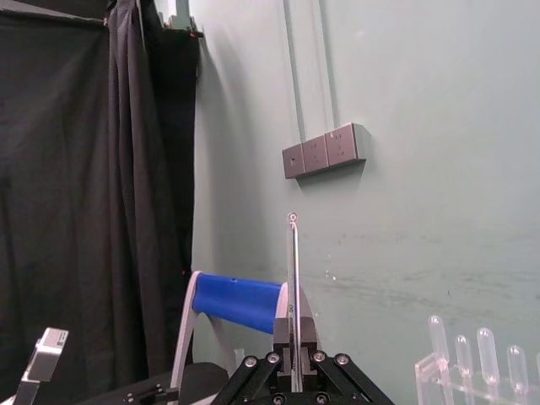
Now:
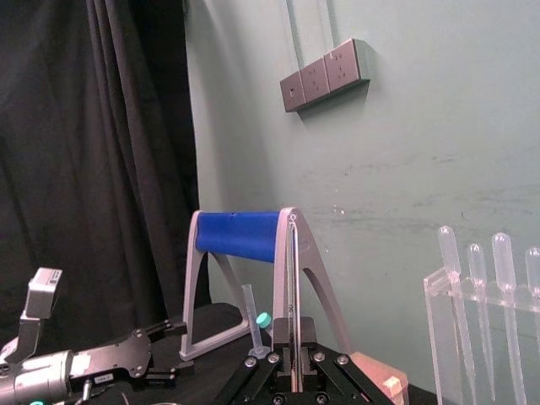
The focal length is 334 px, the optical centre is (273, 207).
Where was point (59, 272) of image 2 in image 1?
[66, 333]
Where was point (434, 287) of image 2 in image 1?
[425, 373]
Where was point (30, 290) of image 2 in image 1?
[37, 352]
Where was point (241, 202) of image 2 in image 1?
[234, 258]
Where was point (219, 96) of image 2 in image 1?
[222, 155]
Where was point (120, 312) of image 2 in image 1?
[98, 364]
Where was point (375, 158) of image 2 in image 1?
[368, 230]
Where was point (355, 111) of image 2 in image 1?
[351, 185]
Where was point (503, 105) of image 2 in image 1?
[484, 197]
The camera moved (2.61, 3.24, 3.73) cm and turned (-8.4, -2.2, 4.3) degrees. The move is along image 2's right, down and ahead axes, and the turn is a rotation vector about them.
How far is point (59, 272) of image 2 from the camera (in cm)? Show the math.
In image 1: (66, 333)
Lens distortion: small
With the camera's turn undone = (66, 333) rotated by (8.4, 2.2, -4.3) degrees = (100, 291)
Parallax in x = 100 − 59 = 41 px
Pixels from centre = 100 − 273 = -173 px
Depth = (focal length × move right − pixels from centre × move ahead) ÷ parallax = (334 × 2.61 − (-173) × 3.73) ÷ 41 = (871.74 − (-645.29)) ÷ 41 = 1517.03 ÷ 41 = 37.0 cm
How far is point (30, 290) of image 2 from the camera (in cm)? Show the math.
In image 1: (37, 352)
Lens distortion: small
With the camera's turn undone = (37, 352) rotated by (8.4, 2.2, -4.3) degrees = (76, 309)
Parallax in x = 76 − 30 = 46 px
Pixels from centre = 76 − 273 = -197 px
Depth = (focal length × move right − pixels from centre × move ahead) ÷ parallax = (334 × 2.61 − (-197) × 3.73) ÷ 46 = (871.74 − (-734.81)) ÷ 46 = 1606.55 ÷ 46 = 34.9 cm
